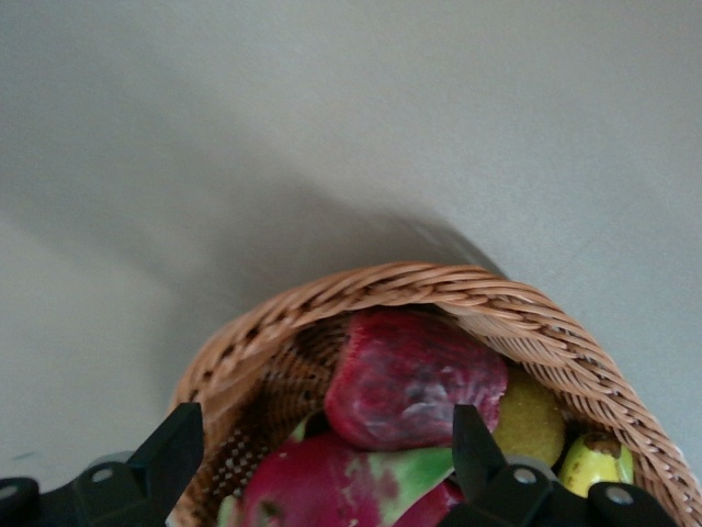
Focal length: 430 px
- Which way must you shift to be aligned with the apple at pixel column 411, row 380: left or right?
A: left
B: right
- B
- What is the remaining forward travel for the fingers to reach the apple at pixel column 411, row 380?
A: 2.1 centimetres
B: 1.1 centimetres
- A
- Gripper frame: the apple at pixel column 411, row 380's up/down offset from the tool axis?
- Up by 1.2 centimetres
